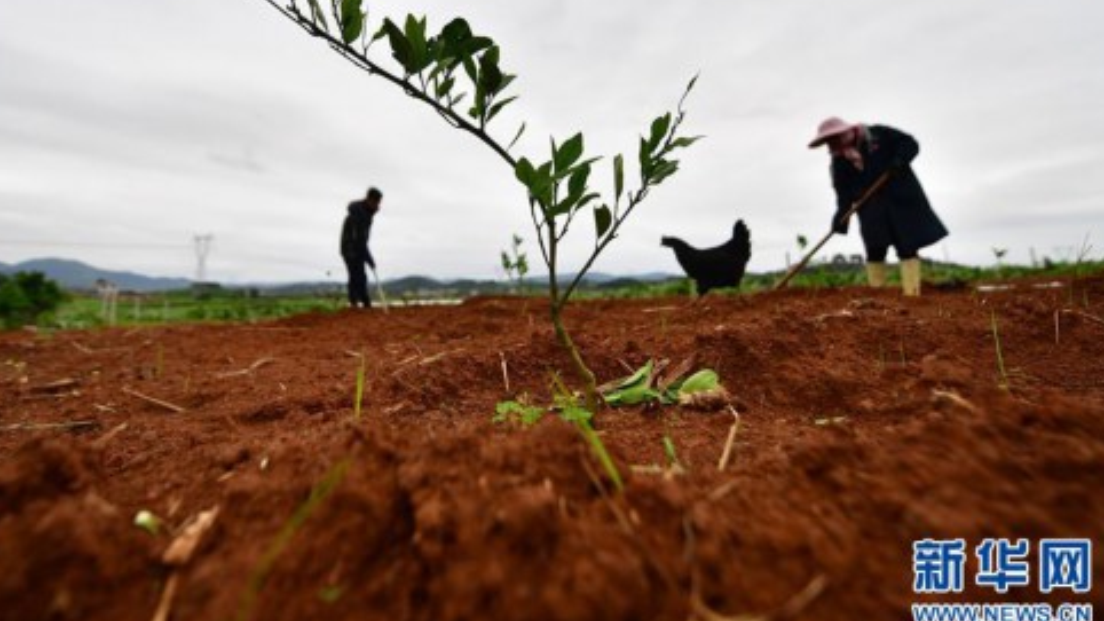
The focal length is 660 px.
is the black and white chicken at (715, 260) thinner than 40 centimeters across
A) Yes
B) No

A) Yes

